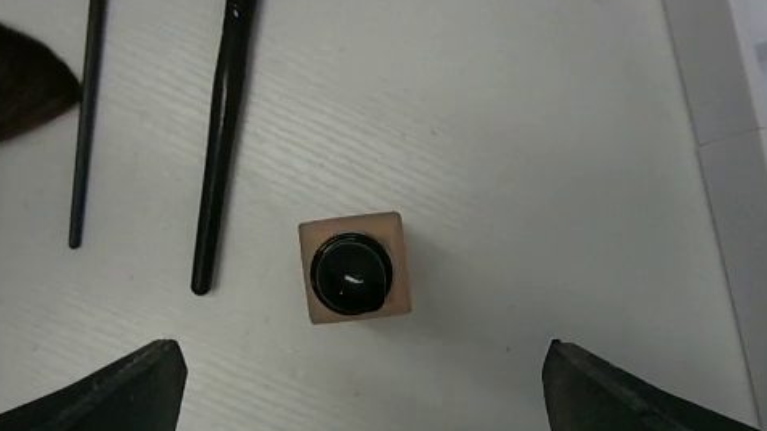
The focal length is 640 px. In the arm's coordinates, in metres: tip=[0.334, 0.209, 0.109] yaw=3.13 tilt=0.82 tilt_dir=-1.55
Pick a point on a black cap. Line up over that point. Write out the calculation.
Black cap: at (352, 267)
Where the gripper would land: (373, 309)
Offset right in the image: about -0.002 m
Offset up in the image: about 0.020 m
Image right, in the arm's axes = (cos(yaw), sin(yaw)) = (cos(3.13), sin(3.13)) = (-1.000, 0.012)
Image up, in the arm's axes = (-sin(yaw), cos(yaw)) = (-0.012, -1.000)
Move = offset right * image right + offset up * image up = -0.002 * (-1.000, 0.012) + 0.020 * (-0.012, -1.000) = (0.002, -0.020) m
Target = tip + move = (0.334, 0.209) + (0.002, -0.020) = (0.336, 0.189) m
Distance to move = sqrt(0.002^2 + (-0.020)^2) = 0.02010 m
Lined up before the move (within 0.02 m)? 0.02010 >= 0.02, so no
